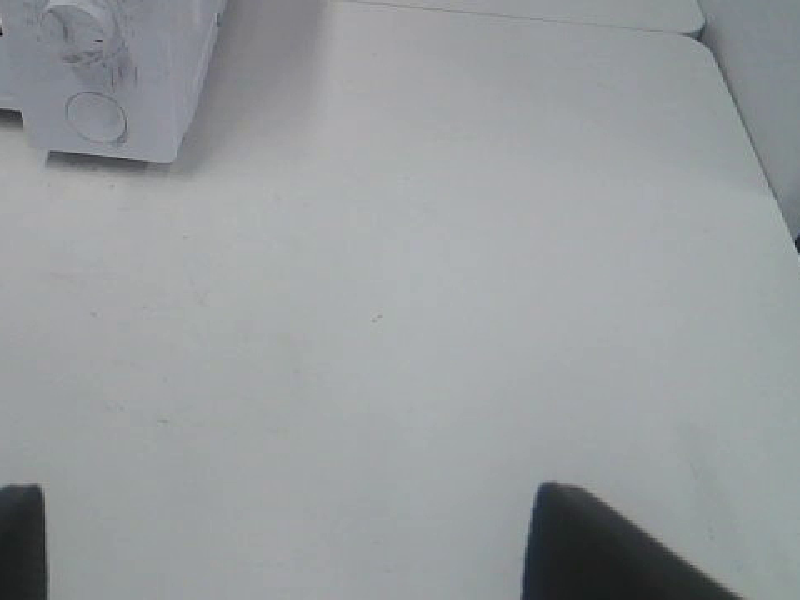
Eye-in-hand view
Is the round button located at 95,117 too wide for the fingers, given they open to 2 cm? Yes
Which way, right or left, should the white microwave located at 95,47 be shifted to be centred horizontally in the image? Right
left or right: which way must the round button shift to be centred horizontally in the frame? Right
